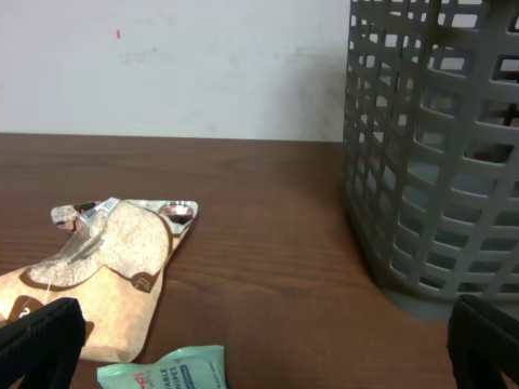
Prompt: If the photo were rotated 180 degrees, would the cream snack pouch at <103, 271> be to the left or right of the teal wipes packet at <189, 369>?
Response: right

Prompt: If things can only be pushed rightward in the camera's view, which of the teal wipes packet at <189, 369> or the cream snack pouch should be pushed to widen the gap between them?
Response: the teal wipes packet

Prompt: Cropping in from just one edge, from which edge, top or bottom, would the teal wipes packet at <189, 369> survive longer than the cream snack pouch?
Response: top

